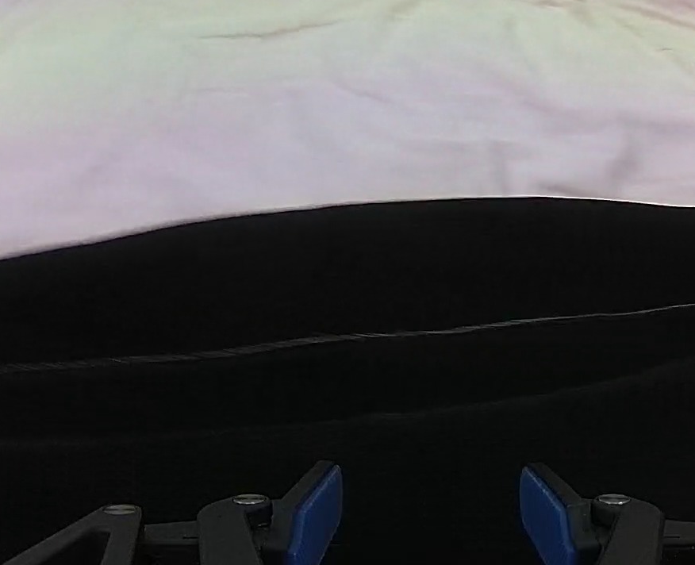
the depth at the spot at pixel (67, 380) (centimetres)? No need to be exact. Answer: Around 22 centimetres
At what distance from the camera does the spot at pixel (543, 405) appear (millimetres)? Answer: Around 210 millimetres
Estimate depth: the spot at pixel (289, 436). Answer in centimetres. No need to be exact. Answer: Around 21 centimetres
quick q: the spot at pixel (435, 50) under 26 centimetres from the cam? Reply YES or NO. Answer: NO
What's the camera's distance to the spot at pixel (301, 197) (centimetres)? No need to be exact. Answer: Around 31 centimetres
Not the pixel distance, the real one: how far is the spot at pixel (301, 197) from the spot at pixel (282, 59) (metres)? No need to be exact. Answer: Around 0.17 metres
